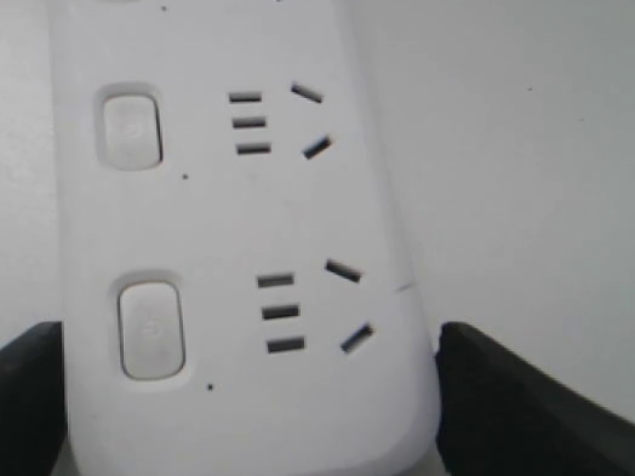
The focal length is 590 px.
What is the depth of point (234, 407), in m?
0.105
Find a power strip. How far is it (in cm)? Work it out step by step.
Pixel: (250, 366)
Opposite edges: (60, 245), (397, 228)
Size in pixels = √((397 - 60)² + (245 - 228)²) = 337 px
Physical size ≈ 6.7 cm
Depth = focal length × physical size / size in pixels = 590 × 6.7 / 337 = 11.7 cm
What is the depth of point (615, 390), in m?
0.148
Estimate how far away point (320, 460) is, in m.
0.105
